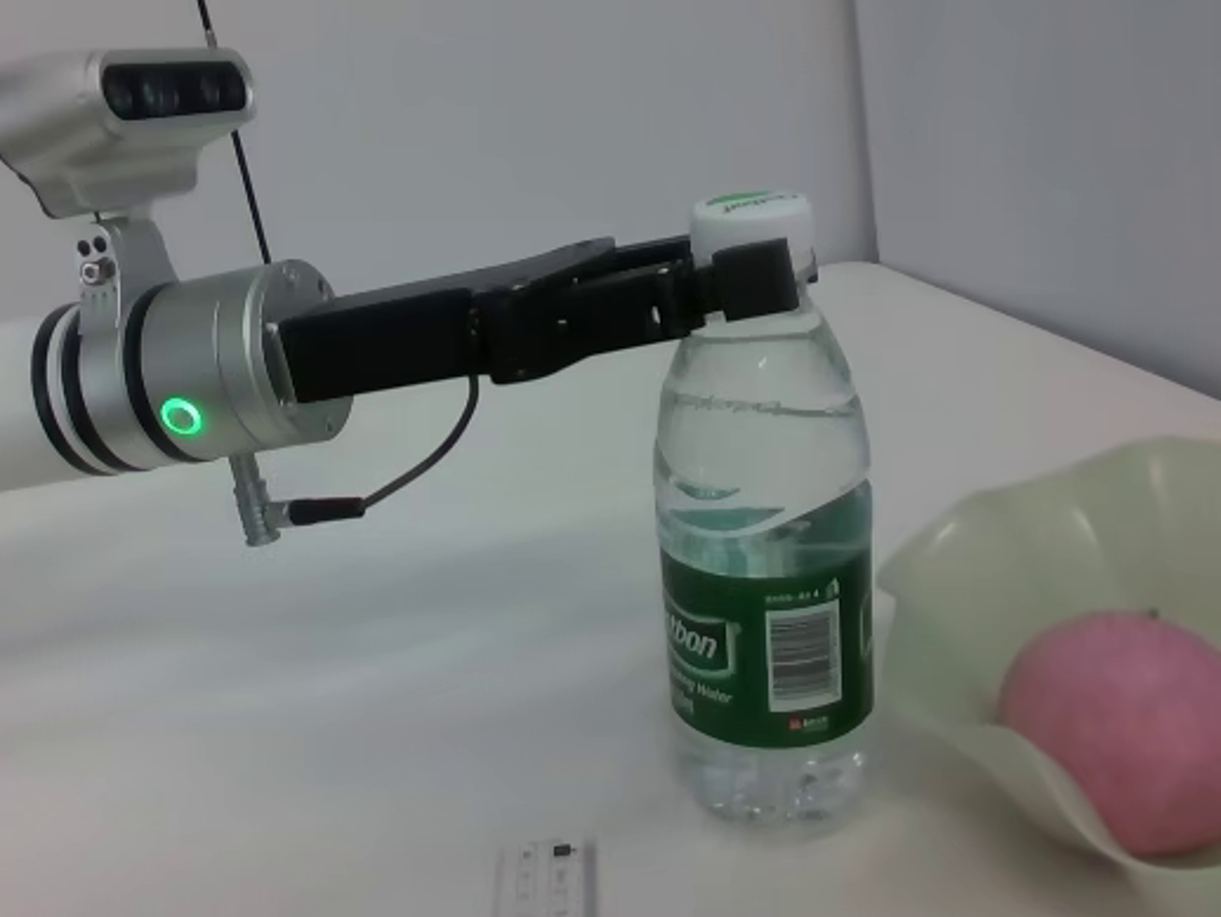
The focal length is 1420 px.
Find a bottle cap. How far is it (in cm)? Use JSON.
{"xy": [757, 215], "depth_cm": 35.9}
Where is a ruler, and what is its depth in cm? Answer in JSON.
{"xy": [543, 906], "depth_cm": 40.7}
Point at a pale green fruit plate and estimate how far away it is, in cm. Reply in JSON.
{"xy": [1113, 533], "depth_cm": 46.5}
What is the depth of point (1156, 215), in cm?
64.2
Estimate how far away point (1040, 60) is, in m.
0.683
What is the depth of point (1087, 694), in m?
0.368
